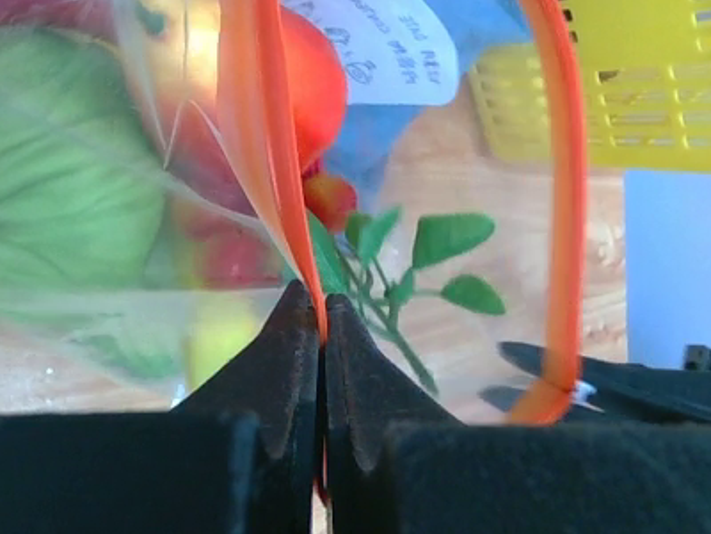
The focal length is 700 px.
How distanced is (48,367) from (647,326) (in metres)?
0.679

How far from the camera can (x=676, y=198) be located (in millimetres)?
773

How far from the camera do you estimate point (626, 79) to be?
45.0cm

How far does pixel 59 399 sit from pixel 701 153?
1.318 ft

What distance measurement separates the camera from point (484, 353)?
24.8 centimetres

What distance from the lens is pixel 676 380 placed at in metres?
0.226

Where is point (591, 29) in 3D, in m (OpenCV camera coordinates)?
(0.153, -0.155, 0.447)

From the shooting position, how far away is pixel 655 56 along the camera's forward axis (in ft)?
1.403

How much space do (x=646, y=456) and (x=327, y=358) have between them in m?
0.073

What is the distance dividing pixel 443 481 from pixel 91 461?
1.7 cm

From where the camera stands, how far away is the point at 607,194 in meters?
0.730

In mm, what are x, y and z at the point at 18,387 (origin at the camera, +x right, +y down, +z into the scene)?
(-160, 57, 325)

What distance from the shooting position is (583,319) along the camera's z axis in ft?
2.305

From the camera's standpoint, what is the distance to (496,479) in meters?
0.034

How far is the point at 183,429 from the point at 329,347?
76 millimetres

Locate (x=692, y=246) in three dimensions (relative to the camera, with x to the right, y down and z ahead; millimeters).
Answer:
(366, -23, 769)

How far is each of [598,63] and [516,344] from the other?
28.7 cm

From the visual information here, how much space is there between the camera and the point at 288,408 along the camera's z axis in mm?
85
